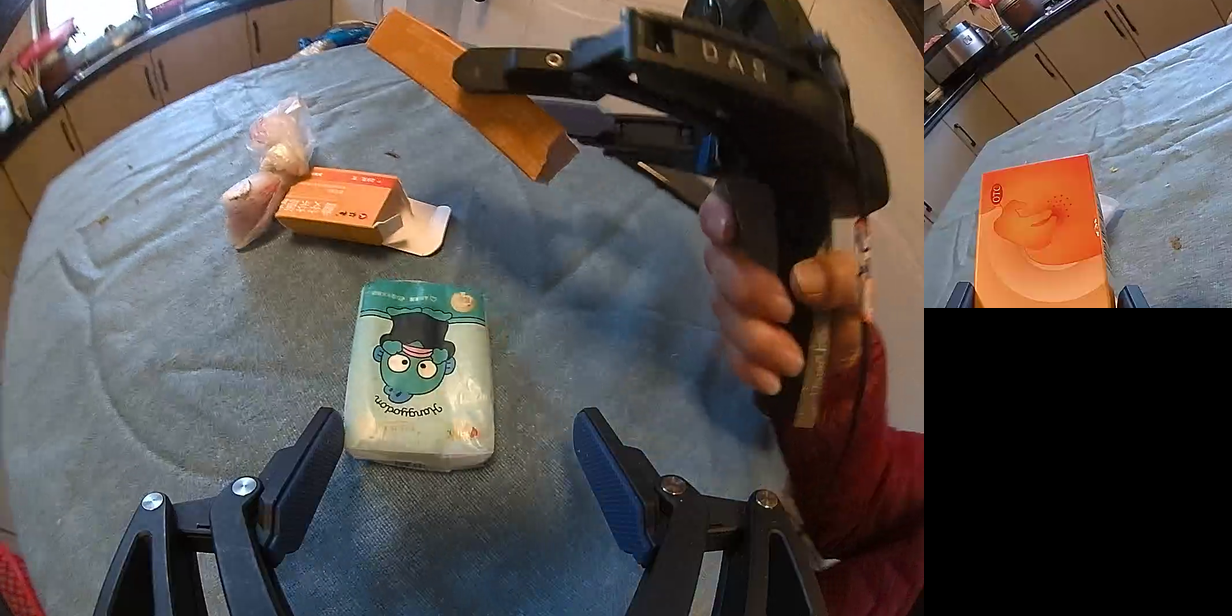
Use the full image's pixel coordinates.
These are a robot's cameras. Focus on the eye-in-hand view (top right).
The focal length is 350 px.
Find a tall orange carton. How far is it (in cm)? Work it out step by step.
Position in the image: (1046, 286)
Edges: (974, 302), (1113, 292)
Span in the image = sqrt((1113 - 974)^2 + (302 - 292)^2) = 139 px
Physical span ≈ 4.7 cm
Distance = focal length * physical span / span in the image = 350 * 4.7 / 139 = 11.8 cm
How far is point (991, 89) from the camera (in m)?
1.65
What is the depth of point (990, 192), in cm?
14.3
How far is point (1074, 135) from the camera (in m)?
0.44
